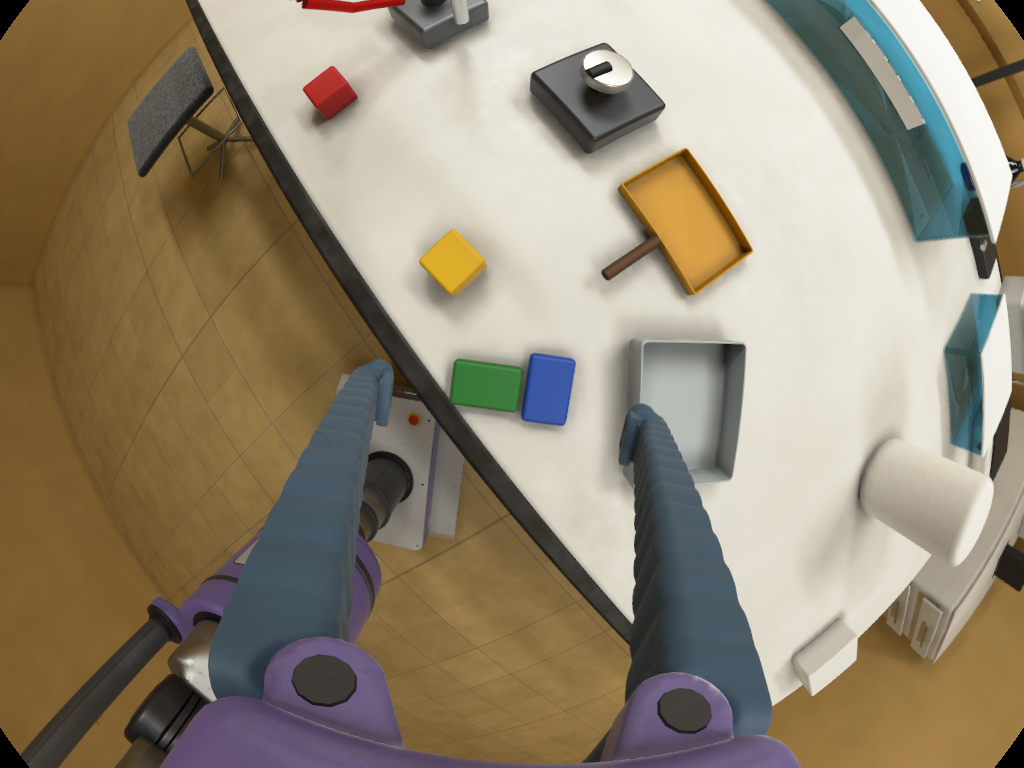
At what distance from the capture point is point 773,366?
49.0 cm

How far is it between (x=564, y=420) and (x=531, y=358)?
92 mm

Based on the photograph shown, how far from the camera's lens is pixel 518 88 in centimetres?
42.1

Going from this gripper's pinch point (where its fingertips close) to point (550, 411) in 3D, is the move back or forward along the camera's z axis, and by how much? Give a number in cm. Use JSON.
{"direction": "forward", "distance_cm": 17.5}

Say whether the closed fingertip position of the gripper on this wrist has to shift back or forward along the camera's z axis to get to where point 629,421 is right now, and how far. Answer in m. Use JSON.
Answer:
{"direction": "back", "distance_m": 0.040}

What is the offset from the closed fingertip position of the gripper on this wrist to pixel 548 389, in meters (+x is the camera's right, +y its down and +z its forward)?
(0.049, -0.014, 0.170)

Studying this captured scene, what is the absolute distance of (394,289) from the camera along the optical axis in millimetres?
472

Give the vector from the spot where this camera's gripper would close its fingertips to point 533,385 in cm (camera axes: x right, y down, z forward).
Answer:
(3.0, -1.9, 16.9)

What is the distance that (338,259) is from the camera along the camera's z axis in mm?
464

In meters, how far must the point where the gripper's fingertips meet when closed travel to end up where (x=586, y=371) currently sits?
0.218

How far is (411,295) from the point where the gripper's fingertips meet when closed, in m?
0.257

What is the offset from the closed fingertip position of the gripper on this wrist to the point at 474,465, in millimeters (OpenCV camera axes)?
(-50, 94, 211)

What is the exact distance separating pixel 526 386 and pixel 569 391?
5.6 centimetres

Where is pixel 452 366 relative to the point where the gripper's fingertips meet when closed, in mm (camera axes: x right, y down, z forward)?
(-76, -44, 187)

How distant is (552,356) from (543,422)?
0.086 meters

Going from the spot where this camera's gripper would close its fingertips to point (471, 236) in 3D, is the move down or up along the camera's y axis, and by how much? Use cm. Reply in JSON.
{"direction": "up", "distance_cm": 21.5}

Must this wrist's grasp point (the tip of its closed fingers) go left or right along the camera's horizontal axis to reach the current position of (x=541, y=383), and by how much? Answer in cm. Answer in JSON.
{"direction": "right", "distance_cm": 4.0}

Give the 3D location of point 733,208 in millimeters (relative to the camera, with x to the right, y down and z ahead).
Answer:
(335, -265, 450)

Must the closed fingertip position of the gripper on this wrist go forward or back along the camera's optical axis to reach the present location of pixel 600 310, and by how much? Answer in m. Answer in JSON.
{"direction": "forward", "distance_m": 0.175}

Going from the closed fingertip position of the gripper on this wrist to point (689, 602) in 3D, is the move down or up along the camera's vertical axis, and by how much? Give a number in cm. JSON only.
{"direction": "down", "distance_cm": 3.0}
